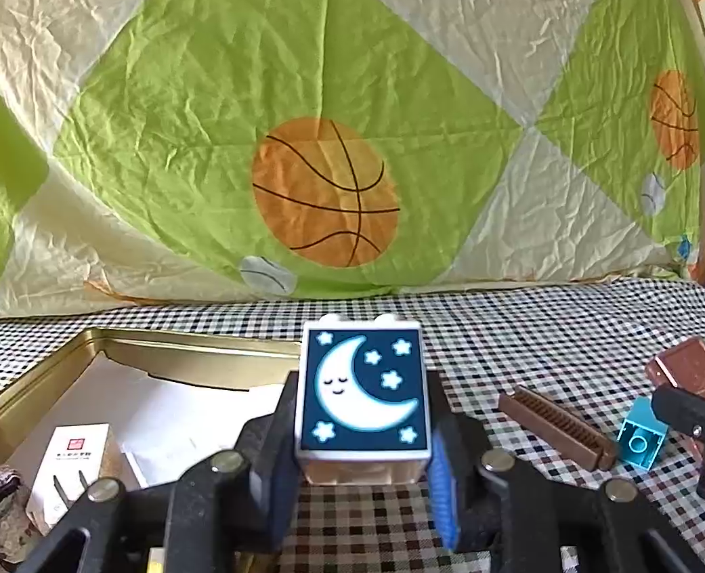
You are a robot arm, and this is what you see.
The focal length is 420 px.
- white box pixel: [76, 458]
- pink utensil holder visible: false
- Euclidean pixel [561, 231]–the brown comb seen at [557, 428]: 32.3 centimeters
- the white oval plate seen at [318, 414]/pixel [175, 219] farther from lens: white oval plate not found
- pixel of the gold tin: [34, 391]
